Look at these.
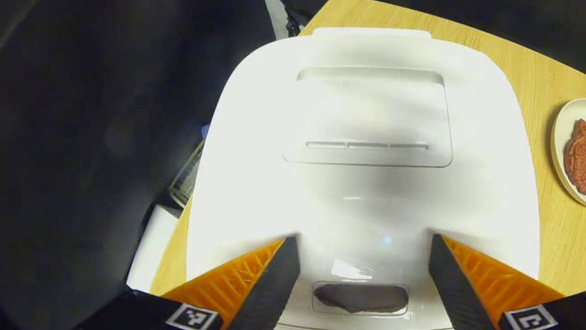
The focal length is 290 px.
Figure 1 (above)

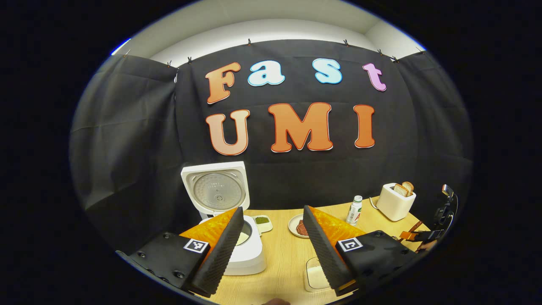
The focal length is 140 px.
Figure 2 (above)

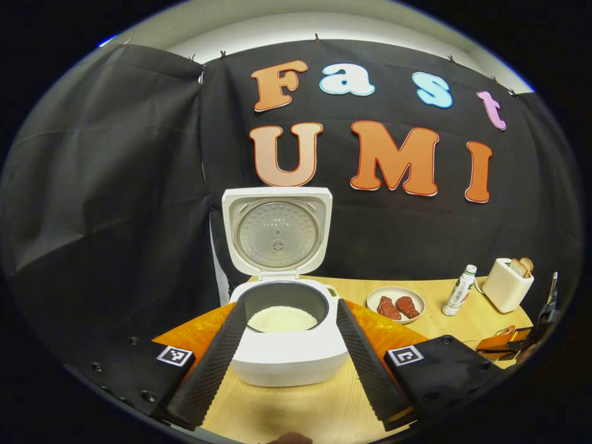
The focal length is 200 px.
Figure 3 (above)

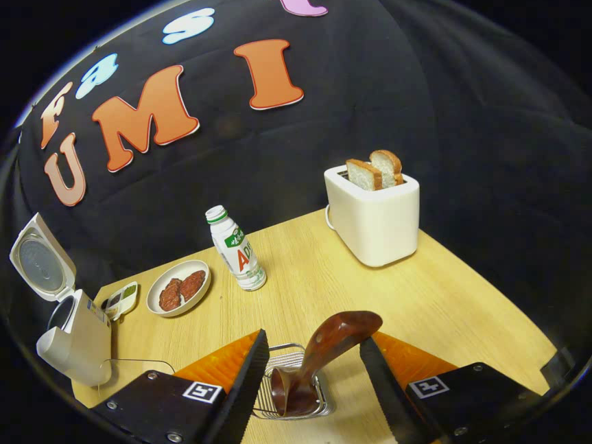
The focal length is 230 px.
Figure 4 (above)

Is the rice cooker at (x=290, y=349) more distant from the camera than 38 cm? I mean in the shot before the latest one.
No.
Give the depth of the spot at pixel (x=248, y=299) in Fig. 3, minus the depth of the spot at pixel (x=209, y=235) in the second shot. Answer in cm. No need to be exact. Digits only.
35
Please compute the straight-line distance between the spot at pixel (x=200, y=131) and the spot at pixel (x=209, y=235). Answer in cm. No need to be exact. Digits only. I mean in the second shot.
97
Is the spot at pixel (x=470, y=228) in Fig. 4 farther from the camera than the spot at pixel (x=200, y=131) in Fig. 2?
No.
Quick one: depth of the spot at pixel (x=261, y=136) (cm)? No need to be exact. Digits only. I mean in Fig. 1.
20
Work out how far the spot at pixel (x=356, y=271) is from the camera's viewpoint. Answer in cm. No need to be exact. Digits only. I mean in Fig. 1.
16
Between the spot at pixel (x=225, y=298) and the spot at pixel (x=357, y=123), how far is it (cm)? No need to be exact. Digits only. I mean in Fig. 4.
62
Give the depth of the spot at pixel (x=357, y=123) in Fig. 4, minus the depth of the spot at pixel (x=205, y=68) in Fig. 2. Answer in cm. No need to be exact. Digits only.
-17
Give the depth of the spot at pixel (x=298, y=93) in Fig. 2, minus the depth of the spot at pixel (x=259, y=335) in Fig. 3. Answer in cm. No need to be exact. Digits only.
41
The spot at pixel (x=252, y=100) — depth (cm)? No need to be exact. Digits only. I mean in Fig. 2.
75
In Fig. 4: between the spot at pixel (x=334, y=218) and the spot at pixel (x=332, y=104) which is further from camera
spot at pixel (x=332, y=104)
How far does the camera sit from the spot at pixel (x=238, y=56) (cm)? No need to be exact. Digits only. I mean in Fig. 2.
69
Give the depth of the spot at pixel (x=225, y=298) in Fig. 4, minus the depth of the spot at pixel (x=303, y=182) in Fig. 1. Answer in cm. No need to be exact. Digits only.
22
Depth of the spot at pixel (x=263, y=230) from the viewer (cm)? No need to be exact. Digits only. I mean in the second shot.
58
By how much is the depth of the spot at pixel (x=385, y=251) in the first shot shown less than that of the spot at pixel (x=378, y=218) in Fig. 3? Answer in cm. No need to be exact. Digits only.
56
